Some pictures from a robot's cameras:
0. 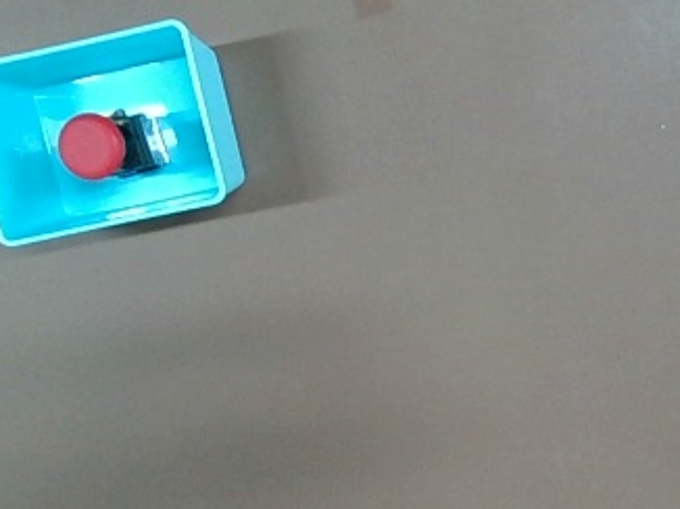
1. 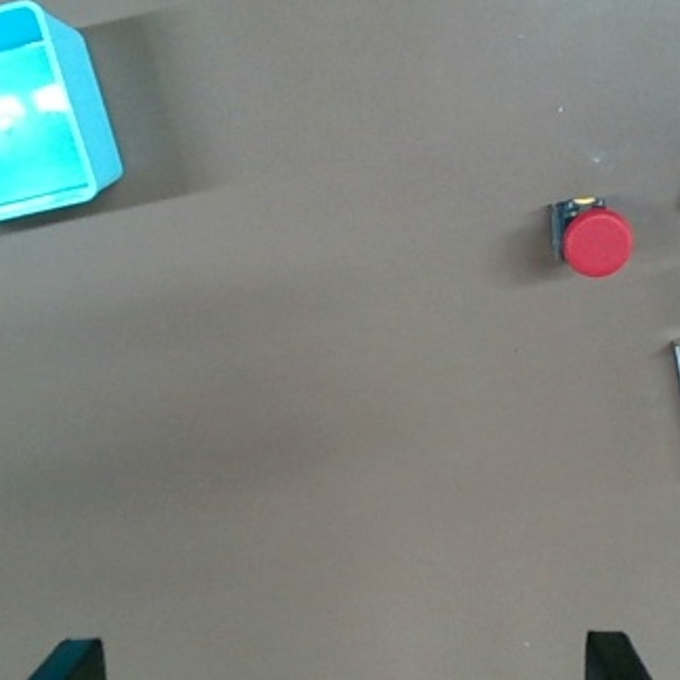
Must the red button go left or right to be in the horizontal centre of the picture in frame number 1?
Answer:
left
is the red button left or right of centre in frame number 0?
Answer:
left
